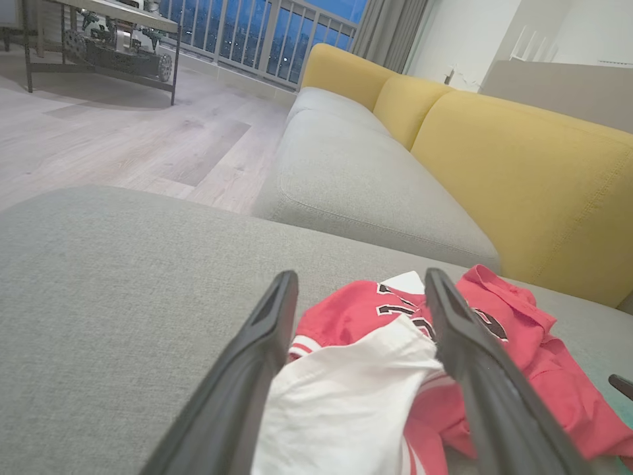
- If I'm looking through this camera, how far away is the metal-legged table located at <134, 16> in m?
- 1.72 m from the camera.
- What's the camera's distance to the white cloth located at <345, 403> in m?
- Close to 0.17 m.
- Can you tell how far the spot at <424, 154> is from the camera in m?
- Roughly 1.44 m from the viewpoint.
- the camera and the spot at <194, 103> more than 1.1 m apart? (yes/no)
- Yes.
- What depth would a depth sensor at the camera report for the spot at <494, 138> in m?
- The camera is 0.94 m from the spot at <494, 138>.
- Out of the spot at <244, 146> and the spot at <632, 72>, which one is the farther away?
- Looks like the spot at <244, 146>.
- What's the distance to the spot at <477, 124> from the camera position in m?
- It's 1.05 m away.
